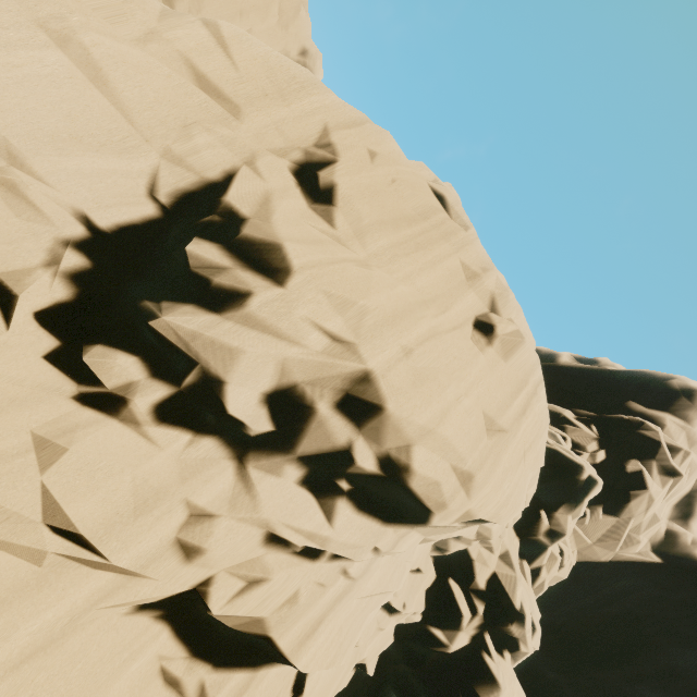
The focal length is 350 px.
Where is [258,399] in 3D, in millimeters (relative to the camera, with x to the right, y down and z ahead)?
(-1515, 854, 5875)

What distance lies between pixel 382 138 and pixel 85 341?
8502mm

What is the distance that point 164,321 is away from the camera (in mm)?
5266

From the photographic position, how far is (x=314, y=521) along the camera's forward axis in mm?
6352

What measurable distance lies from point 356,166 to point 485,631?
16.1 metres

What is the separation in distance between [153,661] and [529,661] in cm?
2874

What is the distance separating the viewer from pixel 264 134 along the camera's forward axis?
7.75 meters

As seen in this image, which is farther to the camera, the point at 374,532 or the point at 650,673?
the point at 650,673

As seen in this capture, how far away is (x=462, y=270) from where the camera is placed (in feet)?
32.1

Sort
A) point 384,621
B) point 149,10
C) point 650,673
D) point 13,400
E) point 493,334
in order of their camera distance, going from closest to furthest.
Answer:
point 13,400
point 149,10
point 493,334
point 384,621
point 650,673

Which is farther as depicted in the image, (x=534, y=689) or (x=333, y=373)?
(x=534, y=689)

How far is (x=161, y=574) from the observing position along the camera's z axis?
17.9 feet

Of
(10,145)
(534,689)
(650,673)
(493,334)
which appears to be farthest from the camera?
(534,689)

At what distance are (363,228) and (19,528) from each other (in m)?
7.67

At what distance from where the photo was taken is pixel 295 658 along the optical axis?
642 centimetres

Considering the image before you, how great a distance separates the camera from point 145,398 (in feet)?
17.9

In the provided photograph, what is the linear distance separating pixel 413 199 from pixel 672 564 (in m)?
27.2

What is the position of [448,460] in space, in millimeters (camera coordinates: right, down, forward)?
(1968, 2205, 6883)

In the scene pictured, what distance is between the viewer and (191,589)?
5840mm

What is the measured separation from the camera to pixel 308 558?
664 centimetres

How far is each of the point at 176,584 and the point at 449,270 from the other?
8.92 m

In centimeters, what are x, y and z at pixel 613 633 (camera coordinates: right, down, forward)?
(1656, 1779, 2177)
